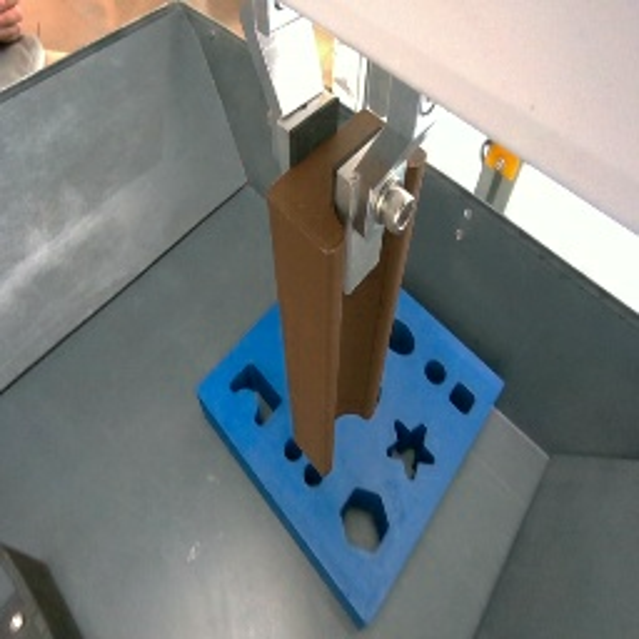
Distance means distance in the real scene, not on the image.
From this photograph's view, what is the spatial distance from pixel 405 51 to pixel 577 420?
0.42 m

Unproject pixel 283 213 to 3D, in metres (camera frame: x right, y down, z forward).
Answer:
(-0.009, -0.025, 0.121)

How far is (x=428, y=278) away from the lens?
0.46m

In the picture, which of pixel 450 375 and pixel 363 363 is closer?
pixel 363 363

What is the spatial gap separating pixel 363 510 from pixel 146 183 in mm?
415

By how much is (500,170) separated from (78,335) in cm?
51.3

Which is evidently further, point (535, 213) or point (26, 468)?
point (535, 213)

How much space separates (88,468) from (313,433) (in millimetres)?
324

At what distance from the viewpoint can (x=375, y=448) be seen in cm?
37.3

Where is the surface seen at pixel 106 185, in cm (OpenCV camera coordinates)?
(-26.5, -12.9, 49.7)

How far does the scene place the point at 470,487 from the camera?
407mm

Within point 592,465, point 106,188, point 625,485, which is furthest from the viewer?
point 106,188

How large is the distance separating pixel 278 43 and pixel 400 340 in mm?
367

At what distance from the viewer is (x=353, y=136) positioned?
5.23 inches

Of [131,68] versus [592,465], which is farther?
[131,68]

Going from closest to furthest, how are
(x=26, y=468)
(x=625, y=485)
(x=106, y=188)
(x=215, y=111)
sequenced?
(x=625, y=485), (x=26, y=468), (x=106, y=188), (x=215, y=111)

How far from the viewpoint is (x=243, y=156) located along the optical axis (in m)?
0.59

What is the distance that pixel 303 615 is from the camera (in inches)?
13.99

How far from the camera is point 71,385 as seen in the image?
1.483 ft

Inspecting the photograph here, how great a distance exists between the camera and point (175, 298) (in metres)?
0.51

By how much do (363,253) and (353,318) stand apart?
57 mm

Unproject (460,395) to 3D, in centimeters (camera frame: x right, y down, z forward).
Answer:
(15.8, 6.1, 41.4)

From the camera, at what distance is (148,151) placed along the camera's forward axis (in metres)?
0.52
